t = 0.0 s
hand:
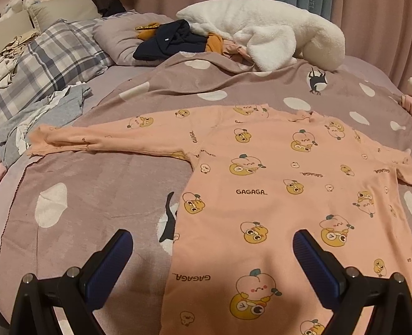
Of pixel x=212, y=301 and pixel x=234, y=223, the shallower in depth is pixel x=212, y=301.
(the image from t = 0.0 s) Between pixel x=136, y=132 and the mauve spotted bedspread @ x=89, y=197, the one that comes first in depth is the mauve spotted bedspread @ x=89, y=197.
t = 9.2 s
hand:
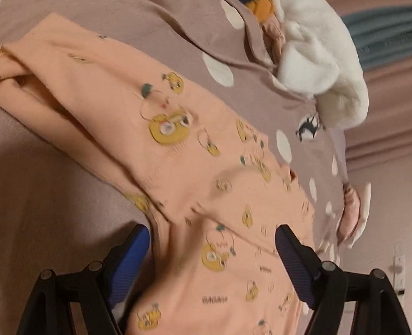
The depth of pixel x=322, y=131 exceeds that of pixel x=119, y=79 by 0.36 meters.
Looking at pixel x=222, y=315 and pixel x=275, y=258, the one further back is pixel x=275, y=258.
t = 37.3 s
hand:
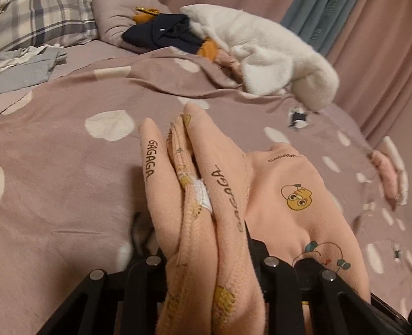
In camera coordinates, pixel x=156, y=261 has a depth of 0.08 meters.
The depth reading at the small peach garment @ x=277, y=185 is 0.15 meters.
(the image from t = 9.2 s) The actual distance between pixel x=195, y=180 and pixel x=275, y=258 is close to 0.17 meters.
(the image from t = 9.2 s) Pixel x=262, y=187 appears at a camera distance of 0.23 meters.
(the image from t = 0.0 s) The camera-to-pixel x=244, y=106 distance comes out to 0.35 meters.
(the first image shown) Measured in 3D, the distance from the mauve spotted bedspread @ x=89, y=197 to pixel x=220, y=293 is 0.18 meters.
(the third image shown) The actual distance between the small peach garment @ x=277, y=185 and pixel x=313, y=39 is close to 1.31 meters.
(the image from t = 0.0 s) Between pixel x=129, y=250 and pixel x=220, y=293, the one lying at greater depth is pixel x=220, y=293.
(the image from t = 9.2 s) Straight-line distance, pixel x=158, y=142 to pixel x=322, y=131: 0.52 meters.
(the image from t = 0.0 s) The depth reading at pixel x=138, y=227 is 0.18 meters.
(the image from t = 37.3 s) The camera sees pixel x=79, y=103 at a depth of 0.22 meters.
